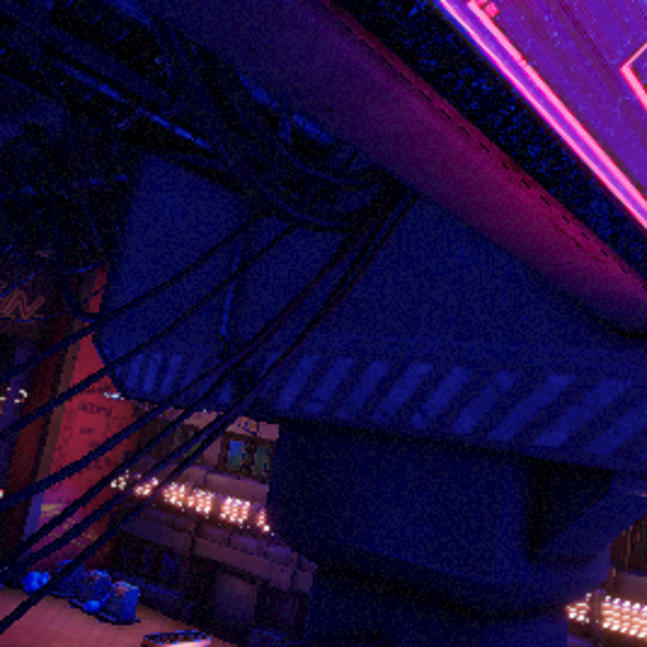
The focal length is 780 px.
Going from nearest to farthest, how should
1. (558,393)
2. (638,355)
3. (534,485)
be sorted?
1. (638,355)
2. (558,393)
3. (534,485)

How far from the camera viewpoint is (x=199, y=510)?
29155 mm

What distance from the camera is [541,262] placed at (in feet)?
13.7

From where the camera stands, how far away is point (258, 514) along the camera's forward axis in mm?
27182

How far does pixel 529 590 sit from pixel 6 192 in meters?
14.6

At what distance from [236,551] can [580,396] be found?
23946 mm

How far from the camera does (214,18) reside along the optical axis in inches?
87.3

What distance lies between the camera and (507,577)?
692cm

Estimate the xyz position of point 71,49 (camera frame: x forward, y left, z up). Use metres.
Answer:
(5.25, 1.74, 1.89)

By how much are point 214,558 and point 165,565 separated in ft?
11.3

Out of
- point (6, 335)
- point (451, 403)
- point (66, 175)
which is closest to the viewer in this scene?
point (451, 403)

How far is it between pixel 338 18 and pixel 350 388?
5.58 m

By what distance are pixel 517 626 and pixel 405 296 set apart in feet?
11.4

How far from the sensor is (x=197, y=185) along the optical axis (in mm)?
11284

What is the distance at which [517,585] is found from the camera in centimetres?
709

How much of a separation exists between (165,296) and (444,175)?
8.46 metres

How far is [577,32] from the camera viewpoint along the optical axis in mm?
2737

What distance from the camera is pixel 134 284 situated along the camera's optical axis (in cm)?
1166

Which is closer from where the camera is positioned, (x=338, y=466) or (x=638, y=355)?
(x=638, y=355)

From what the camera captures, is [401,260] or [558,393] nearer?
[558,393]

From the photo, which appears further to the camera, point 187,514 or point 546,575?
point 187,514

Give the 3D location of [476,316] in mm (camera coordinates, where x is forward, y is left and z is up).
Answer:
(6393, -1253, 71)

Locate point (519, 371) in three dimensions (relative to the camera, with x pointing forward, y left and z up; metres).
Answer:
(6.20, -1.56, -0.37)
